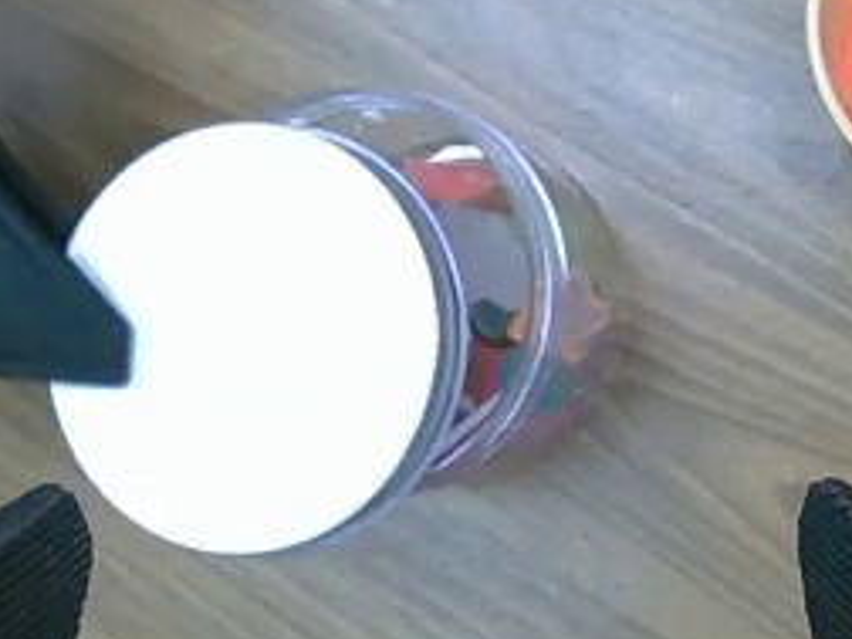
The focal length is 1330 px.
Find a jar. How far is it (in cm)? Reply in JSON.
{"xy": [363, 285], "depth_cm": 23.7}
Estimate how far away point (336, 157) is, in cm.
23.8
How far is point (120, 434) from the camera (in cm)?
25.8
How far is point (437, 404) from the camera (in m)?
0.236
